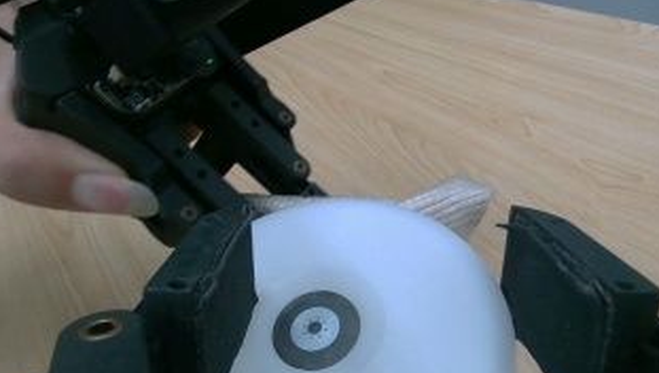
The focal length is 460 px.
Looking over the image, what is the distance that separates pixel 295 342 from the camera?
0.274ft

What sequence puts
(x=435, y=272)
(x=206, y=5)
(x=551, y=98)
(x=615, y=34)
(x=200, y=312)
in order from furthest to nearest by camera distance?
(x=615, y=34)
(x=551, y=98)
(x=206, y=5)
(x=435, y=272)
(x=200, y=312)

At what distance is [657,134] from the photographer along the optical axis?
0.288 metres

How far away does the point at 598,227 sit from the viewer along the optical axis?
245 millimetres

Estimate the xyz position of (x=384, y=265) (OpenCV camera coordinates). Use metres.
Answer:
(0.011, 0.016, 0.091)

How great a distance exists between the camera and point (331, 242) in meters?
0.097

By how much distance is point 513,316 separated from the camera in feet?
0.304

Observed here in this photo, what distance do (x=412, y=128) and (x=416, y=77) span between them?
7.4cm

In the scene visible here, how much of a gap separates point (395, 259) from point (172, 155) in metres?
0.092

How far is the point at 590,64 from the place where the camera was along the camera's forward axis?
362 mm

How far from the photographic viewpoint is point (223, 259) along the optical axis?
0.074 m

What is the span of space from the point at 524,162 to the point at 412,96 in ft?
0.384

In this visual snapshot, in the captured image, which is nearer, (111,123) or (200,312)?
(200,312)

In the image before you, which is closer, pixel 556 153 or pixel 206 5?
pixel 206 5

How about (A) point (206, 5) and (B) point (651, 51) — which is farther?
(B) point (651, 51)

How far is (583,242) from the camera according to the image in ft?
0.266

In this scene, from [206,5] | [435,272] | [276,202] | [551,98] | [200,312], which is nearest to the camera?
[200,312]

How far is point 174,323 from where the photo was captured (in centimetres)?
6.5

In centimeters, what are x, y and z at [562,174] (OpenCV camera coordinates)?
(14.3, -0.7, 27.9)

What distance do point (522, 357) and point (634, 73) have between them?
0.255 m

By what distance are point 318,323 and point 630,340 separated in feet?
0.166

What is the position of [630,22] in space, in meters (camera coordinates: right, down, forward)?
(0.260, -0.141, 0.396)

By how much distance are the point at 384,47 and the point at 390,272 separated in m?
0.397
